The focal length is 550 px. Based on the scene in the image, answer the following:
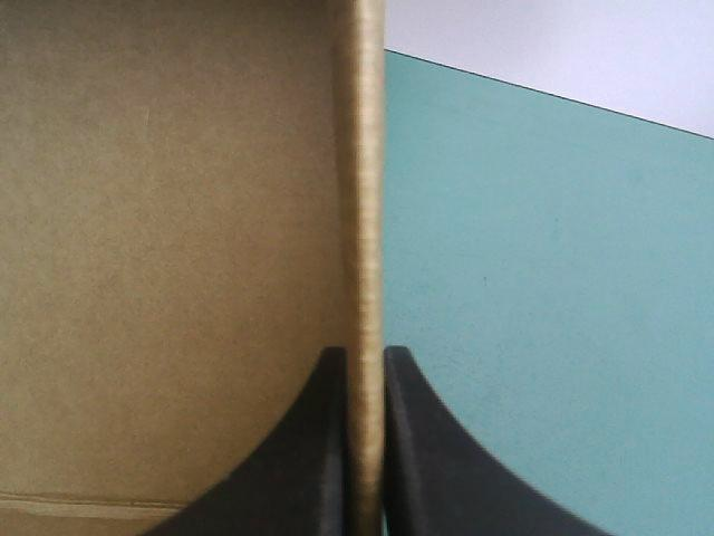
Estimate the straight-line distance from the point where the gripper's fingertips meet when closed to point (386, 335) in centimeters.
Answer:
31.0

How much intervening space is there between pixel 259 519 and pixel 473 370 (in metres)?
0.38

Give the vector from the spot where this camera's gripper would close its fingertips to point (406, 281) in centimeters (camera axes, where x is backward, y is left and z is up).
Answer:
(-32.7, -4.0, -0.1)

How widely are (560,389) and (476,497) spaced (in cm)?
38.4

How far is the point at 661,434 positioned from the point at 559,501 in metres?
0.09

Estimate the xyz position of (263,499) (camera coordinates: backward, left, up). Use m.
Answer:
(-0.066, 0.011, -0.031)

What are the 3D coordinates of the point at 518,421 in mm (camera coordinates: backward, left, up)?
(-404, -118, -131)

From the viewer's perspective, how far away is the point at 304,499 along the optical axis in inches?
2.61

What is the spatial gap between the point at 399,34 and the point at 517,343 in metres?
0.33

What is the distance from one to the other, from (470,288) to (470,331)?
0.04m

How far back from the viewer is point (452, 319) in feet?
1.43

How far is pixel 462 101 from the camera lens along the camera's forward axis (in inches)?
21.09

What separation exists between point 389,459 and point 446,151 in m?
0.44

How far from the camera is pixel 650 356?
42.9cm

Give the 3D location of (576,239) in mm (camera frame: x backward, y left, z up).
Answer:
(-472, -188, 2)

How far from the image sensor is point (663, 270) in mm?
462

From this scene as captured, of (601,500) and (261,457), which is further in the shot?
(601,500)

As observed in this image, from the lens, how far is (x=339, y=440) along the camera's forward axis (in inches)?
3.27

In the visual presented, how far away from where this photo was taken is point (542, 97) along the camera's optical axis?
1.773 ft

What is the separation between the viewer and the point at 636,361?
1.401ft

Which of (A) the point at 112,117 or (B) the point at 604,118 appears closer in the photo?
(A) the point at 112,117

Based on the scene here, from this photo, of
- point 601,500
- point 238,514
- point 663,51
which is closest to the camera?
point 238,514

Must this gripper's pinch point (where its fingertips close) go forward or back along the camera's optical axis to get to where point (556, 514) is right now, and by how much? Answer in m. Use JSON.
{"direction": "back", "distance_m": 0.059}

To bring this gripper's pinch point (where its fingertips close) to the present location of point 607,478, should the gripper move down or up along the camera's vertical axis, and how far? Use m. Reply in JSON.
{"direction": "down", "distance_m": 0.133}

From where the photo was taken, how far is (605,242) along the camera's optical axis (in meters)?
0.47

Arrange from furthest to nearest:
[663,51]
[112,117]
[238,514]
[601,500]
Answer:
[663,51]
[601,500]
[112,117]
[238,514]
